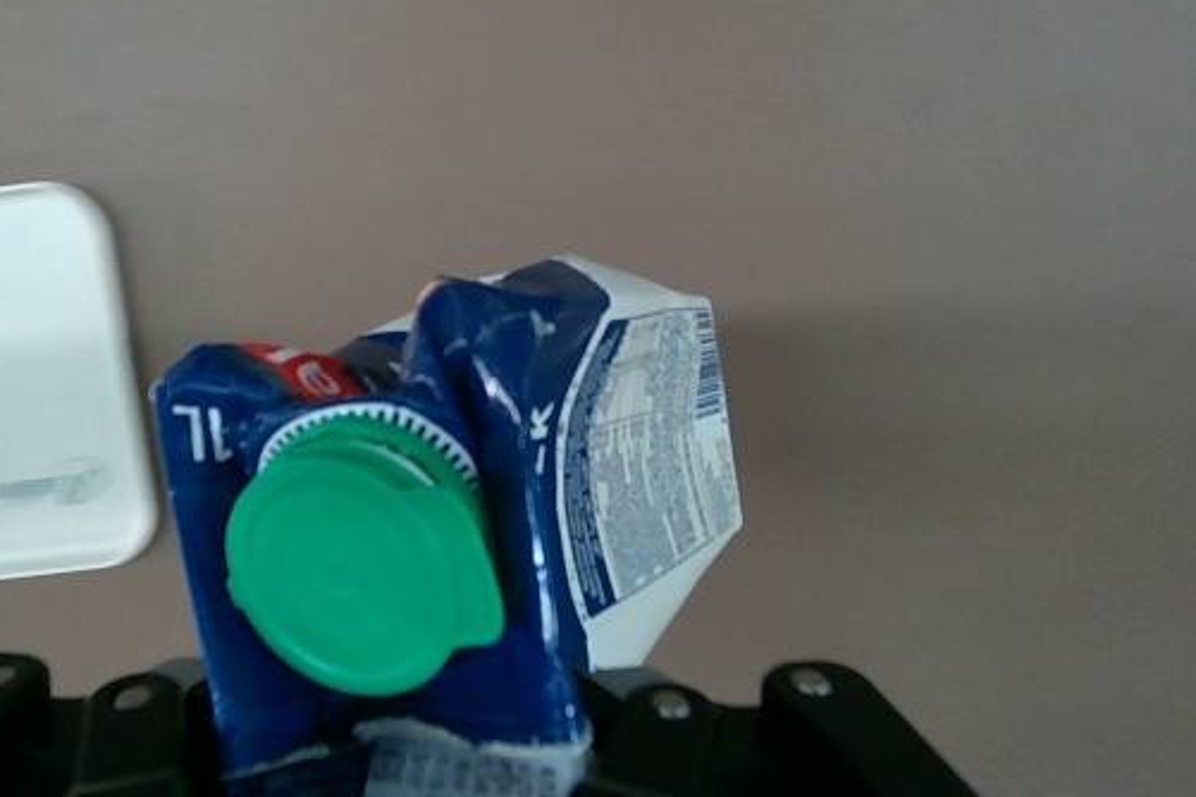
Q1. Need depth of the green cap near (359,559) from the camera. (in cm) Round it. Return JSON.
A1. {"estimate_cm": 9}

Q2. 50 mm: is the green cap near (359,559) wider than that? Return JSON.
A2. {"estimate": false}

